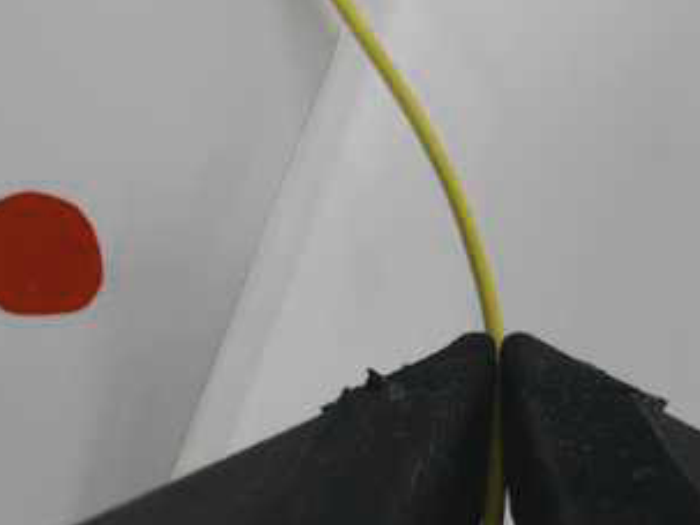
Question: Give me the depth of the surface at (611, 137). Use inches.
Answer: 8.6 in

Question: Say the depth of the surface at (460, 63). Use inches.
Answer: 8.5 in

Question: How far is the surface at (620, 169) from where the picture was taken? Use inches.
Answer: 8.6 in

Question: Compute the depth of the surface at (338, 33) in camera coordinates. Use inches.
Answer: 7.6 in

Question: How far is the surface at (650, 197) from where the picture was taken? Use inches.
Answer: 8.6 in

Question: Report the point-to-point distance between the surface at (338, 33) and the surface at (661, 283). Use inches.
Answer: 2.5 in

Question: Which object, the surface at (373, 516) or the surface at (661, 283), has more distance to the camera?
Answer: The surface at (661, 283)

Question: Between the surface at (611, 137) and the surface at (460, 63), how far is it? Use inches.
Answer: 1.0 in

